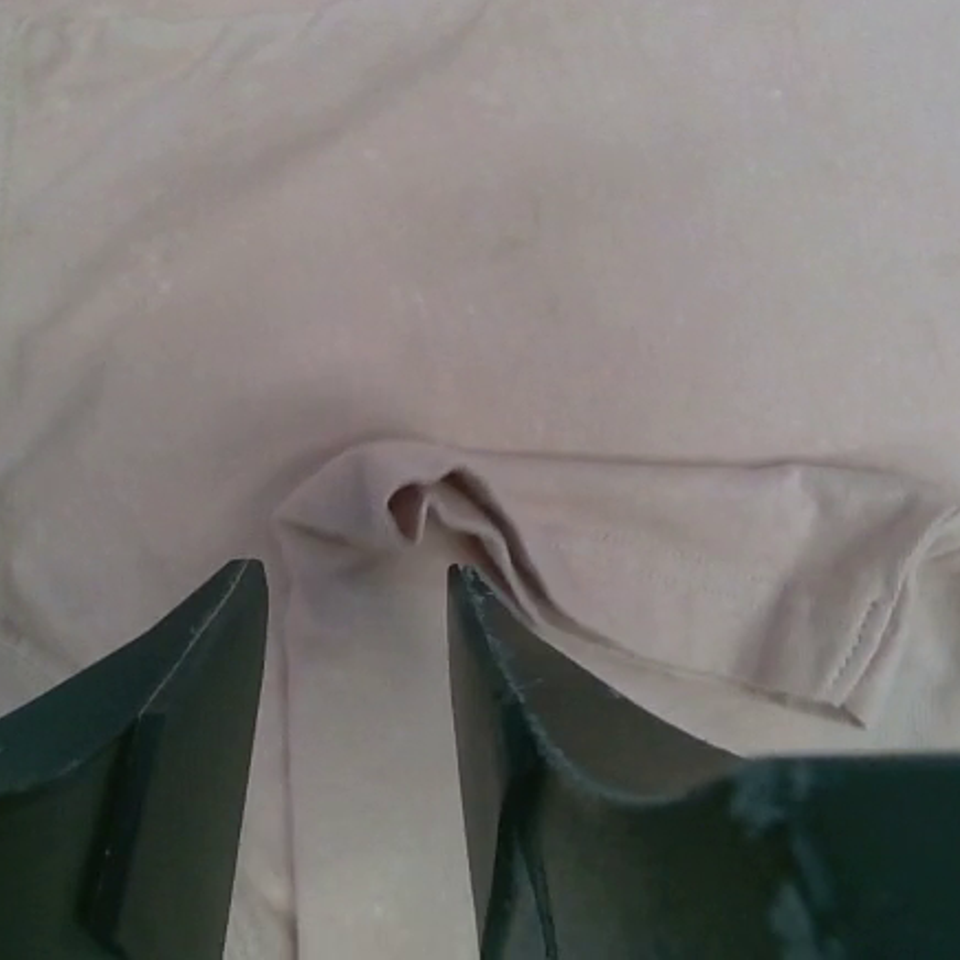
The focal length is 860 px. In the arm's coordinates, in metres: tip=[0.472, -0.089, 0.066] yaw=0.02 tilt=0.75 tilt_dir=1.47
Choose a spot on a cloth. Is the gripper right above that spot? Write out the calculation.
Cloth: at (619, 256)
Spot straight below the gripper: (339, 522)
Error right in the picture ≈ 0.065 m
Error up in the picture ≈ 0.062 m
Picture right, in the arm's axes = (cos(yaw), sin(yaw)) = (cos(0.02), sin(0.02)) = (1.000, 0.020)
Picture up, in the arm's axes = (-sin(yaw), cos(yaw)) = (-0.020, 1.000)
Move = error right * picture right + error up * picture up = 0.065 * (1.000, 0.020) + 0.062 * (-0.020, 1.000) = (0.064, 0.063) m
Goal = tip + move = (0.472, -0.089) + (0.064, 0.063) = (0.536, -0.026) m
Length of the move = sqrt(0.064^2 + 0.063^2) = 0.090 m
Lined up (within 0.02 m)? 0.090 >= 0.02, so no
